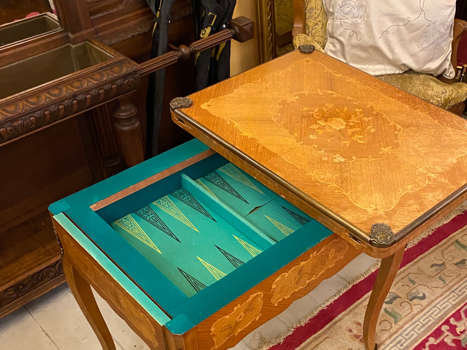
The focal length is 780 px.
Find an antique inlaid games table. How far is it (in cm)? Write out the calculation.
Position in the image: (264, 209)
Edge pixels: (81, 307), (451, 114)
Size in pixels = √((451 − 81)² + (307 − 114)²) = 417 px
Real size ≈ 92.1 cm
Distance = focal length × real size ÷ size in pixels = 780 × 92.1 ÷ 417 = 172.3 cm
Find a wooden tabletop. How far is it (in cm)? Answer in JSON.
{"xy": [345, 138], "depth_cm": 181.9}
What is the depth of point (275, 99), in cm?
194.0
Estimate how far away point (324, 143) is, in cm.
180.0
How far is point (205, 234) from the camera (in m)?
1.71
